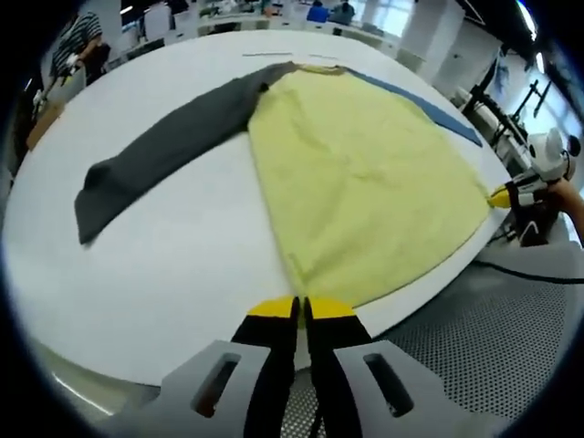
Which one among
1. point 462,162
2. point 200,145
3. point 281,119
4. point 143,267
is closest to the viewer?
point 143,267

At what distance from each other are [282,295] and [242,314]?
0.031 metres

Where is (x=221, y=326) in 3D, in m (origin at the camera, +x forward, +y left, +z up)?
(0.107, 0.052, -0.074)

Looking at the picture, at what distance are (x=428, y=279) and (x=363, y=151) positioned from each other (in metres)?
0.151

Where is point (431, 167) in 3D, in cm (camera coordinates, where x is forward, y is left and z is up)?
(21.8, -18.3, 6.6)

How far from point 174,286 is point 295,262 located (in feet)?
0.303

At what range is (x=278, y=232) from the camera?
146mm

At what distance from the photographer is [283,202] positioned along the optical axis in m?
0.159

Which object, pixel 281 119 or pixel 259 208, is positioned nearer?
pixel 259 208

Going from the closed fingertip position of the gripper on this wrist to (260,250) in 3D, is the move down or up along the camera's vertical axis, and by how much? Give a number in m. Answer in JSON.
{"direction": "up", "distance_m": 0.025}

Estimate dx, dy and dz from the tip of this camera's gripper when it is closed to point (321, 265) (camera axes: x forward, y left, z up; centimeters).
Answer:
(1.1, -1.8, 1.4)

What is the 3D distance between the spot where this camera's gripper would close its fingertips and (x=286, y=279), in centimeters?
1.0

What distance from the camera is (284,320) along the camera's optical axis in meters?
0.083

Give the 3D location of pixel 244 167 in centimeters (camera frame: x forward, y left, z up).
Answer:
(17.1, 5.1, 4.4)

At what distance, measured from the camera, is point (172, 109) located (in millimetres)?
208

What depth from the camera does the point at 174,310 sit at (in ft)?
0.342

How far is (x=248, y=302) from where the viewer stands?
11.8 cm

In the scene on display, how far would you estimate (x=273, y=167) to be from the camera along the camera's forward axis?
17.5 cm

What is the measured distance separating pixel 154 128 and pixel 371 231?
0.287 m

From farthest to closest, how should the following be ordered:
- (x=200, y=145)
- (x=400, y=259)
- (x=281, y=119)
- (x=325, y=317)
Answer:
(x=281, y=119) > (x=200, y=145) > (x=400, y=259) > (x=325, y=317)

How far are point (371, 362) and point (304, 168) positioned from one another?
16.1 centimetres

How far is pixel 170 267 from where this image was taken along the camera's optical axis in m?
0.118

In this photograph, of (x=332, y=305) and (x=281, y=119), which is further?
(x=281, y=119)

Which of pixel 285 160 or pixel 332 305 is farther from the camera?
pixel 285 160

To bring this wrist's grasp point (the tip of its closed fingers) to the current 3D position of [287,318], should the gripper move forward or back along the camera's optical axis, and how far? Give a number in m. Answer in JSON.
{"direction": "back", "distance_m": 0.039}

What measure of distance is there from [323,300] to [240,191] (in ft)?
0.357

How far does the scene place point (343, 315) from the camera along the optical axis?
0.280 ft
